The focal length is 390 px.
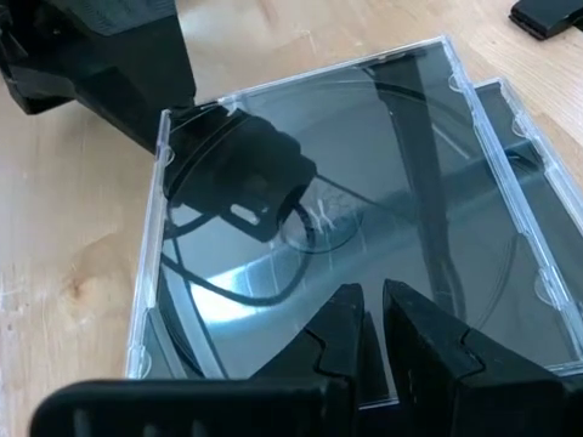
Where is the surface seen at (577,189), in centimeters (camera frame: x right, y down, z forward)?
(10.9, -1.1, 13.9)

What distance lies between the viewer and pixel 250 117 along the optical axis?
0.19m

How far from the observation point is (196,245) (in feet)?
0.54

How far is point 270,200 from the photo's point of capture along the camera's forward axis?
0.547 ft

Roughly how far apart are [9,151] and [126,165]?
0.221 ft

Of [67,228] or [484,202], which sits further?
[67,228]

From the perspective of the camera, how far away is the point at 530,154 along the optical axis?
14.9cm

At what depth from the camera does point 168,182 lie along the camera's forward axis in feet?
0.59

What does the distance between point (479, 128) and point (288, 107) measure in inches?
3.48

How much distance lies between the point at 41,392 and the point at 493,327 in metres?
0.15

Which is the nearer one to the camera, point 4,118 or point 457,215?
point 457,215

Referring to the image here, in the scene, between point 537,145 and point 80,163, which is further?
point 80,163

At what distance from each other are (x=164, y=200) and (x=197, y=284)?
42mm

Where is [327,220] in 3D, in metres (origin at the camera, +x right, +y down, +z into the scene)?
(0.015, 0.001, 0.156)

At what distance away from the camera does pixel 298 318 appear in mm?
138

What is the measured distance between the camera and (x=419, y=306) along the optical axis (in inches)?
3.29

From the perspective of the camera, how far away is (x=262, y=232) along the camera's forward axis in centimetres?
16.1
